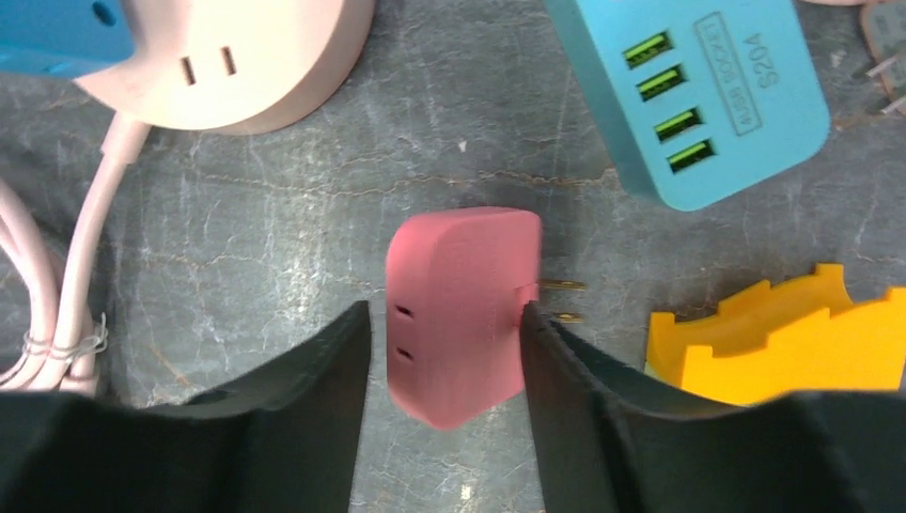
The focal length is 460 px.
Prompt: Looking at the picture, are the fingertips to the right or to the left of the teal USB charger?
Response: Left.

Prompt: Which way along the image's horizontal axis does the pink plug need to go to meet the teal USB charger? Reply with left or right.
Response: Right.

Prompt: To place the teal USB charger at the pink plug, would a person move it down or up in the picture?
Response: Down.

